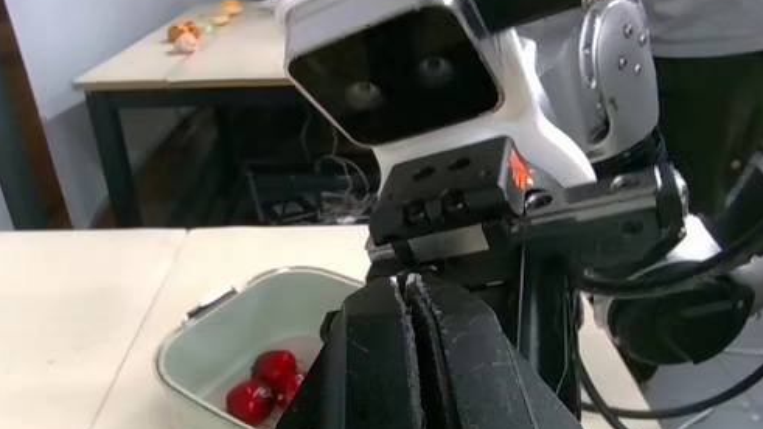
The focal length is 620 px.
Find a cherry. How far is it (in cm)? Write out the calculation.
Pixel: (249, 398)
Edges: (235, 386), (266, 417)
Apparent size = sqrt((266 - 235)**2 + (417 - 386)**2) = 44 px
True size ~ 2.9 cm
Distance = focal length * true size / apparent size = 620 * 2.9 / 44 = 40.9 cm
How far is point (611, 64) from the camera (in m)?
0.227
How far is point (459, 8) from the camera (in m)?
0.120
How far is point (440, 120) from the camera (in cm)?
15.1
